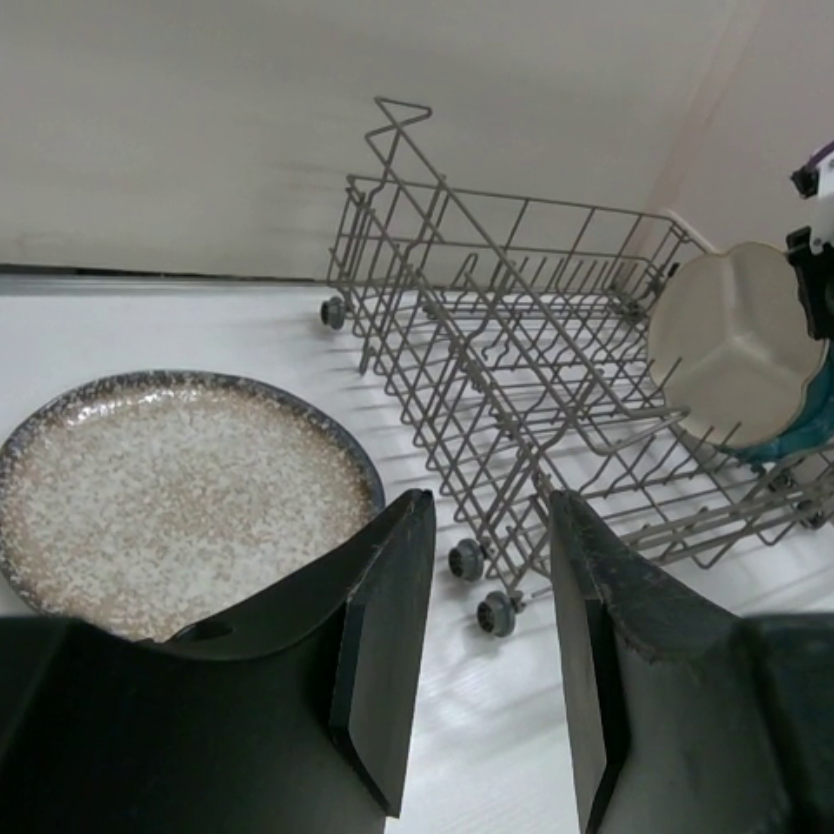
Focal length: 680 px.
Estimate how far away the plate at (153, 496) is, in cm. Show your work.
Real span: about 26.6 cm
Opposite edges: (4, 574), (319, 411)
Span in the image = sqrt((319 - 4)^2 + (574 - 411)^2) = 355 px
Distance = focal length * real span / span in the image = 680 * 26.6 / 355 = 51.0 cm
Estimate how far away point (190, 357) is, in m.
0.636
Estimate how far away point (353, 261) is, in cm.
75.3
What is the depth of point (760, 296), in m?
0.685
